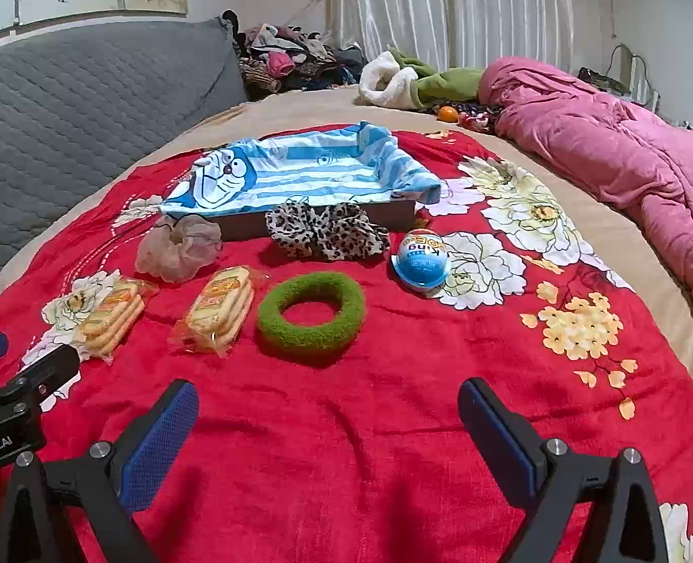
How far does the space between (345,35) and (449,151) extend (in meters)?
2.378

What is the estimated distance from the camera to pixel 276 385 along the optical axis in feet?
0.601

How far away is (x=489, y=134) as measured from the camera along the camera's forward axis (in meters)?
0.725

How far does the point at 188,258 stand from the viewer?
0.284 m

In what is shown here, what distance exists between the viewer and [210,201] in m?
0.433

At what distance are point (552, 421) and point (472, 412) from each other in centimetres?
10.8

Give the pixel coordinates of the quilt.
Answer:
[640,167]

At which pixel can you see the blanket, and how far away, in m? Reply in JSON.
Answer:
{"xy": [384, 444], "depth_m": 0.152}

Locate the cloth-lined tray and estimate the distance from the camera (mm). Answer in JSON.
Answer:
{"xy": [316, 175], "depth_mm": 467}

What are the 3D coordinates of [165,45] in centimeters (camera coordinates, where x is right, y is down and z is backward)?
(-73.6, -100.1, -87.0)

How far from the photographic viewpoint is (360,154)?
498 millimetres

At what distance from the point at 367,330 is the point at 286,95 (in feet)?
5.487

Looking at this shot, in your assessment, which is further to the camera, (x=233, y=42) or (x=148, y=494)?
(x=233, y=42)

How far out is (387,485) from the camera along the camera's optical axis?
13.5cm

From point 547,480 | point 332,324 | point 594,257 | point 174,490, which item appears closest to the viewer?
point 547,480

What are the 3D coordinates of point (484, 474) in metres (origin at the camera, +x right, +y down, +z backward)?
(0.076, 0.103, -0.134)

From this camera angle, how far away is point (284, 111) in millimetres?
1043

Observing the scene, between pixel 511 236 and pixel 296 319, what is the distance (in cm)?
24.4

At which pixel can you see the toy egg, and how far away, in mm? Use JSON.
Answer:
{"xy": [421, 255], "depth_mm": 250}

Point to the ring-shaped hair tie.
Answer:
(310,314)

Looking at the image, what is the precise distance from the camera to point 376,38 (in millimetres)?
1992

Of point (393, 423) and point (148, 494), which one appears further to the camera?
point (393, 423)
